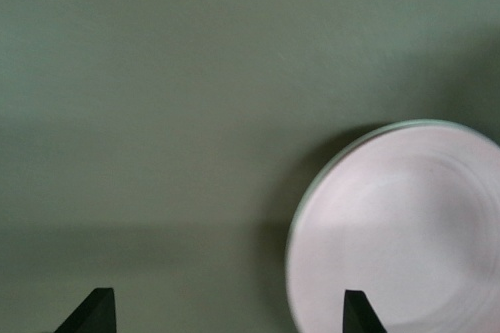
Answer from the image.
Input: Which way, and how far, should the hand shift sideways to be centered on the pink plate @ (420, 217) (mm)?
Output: 137 millimetres right
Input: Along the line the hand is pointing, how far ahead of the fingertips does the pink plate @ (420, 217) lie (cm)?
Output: 13.1 centimetres
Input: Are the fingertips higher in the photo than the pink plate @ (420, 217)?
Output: no
